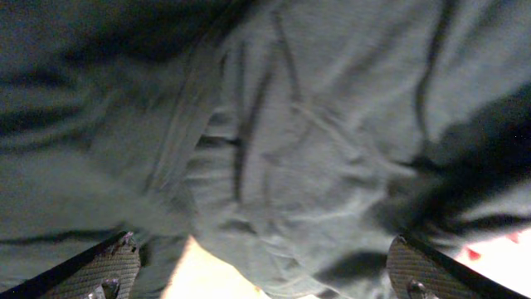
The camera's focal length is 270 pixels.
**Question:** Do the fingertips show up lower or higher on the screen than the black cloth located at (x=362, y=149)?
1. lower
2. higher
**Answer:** 1. lower

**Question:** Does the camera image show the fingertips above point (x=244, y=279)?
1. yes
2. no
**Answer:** 1. yes

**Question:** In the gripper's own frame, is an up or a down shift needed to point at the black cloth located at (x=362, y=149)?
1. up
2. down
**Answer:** 2. down

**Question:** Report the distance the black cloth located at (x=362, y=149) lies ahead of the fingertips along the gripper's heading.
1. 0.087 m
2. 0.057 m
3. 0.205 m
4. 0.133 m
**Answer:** 4. 0.133 m

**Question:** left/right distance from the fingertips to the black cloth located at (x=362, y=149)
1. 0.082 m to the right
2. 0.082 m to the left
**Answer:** 1. 0.082 m to the right

